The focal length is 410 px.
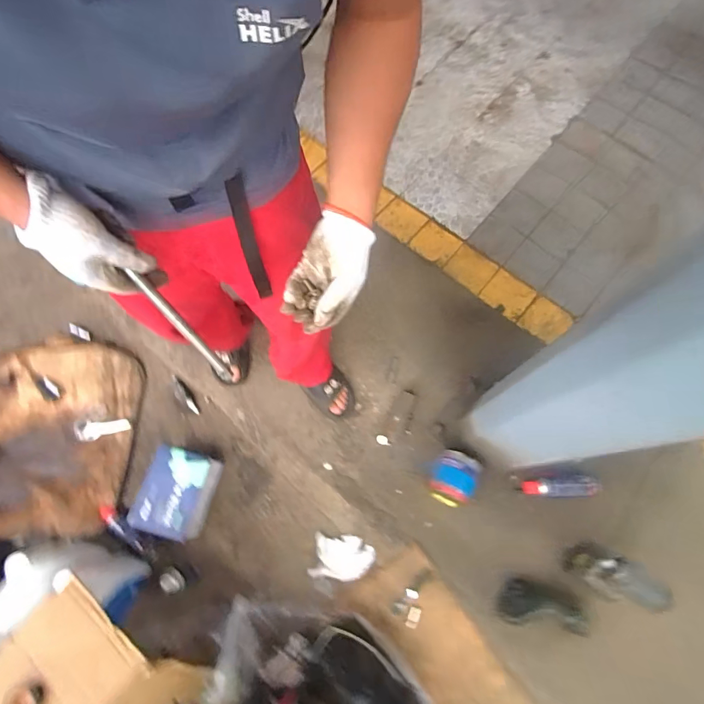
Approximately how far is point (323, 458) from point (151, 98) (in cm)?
102.9

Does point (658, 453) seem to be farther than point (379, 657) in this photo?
Yes

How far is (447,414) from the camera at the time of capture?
3.958 feet

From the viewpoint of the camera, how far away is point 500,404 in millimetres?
895

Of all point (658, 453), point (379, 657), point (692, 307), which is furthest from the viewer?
point (658, 453)

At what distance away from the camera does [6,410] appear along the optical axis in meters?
1.26

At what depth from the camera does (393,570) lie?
1.09m

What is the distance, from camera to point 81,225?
41.3 cm

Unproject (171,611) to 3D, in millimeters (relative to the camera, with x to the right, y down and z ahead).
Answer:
(-476, 685, 1091)

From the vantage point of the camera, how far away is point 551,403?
2.613 feet

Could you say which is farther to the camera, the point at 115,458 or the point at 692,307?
the point at 115,458

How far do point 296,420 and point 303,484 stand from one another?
0.18 metres

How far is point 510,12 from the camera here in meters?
1.86

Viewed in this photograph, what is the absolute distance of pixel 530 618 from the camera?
104.3cm

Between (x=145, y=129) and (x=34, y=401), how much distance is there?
1.31 meters

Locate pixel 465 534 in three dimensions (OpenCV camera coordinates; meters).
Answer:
(0.306, 0.492, 1.118)

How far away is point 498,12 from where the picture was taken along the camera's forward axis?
1.87m

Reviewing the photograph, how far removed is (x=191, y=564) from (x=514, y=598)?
863 mm

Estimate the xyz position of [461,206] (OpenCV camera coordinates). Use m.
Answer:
(0.399, -0.532, 1.507)

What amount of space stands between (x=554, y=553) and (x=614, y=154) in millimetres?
1496

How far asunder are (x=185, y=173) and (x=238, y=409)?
3.010ft

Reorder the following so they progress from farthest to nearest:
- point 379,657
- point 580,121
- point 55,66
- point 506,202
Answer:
point 580,121 → point 506,202 → point 379,657 → point 55,66

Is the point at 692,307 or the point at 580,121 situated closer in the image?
the point at 692,307
